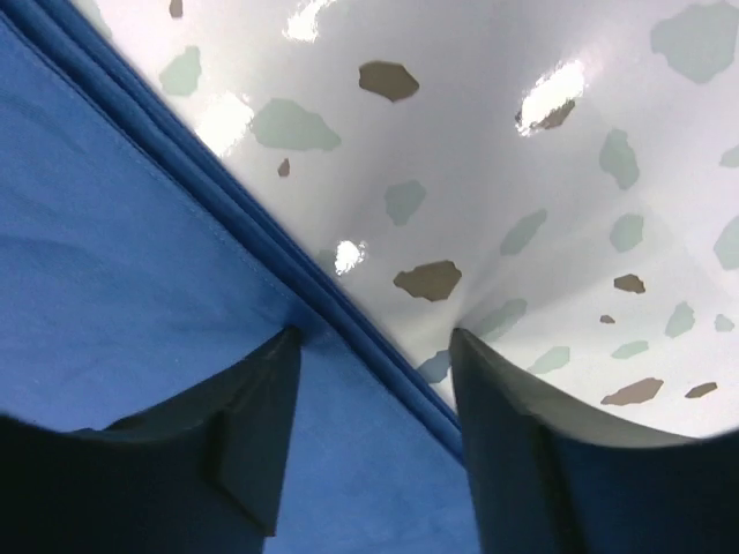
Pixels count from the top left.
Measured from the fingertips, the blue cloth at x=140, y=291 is 7.6 cm away.
